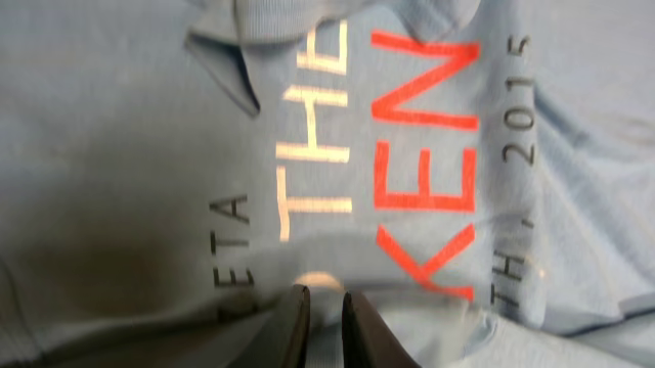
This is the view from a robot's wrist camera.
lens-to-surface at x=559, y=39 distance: 0.19 m
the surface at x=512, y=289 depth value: 0.17 m
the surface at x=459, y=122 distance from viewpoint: 0.17 m
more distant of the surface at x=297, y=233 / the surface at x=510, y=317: The surface at x=510, y=317
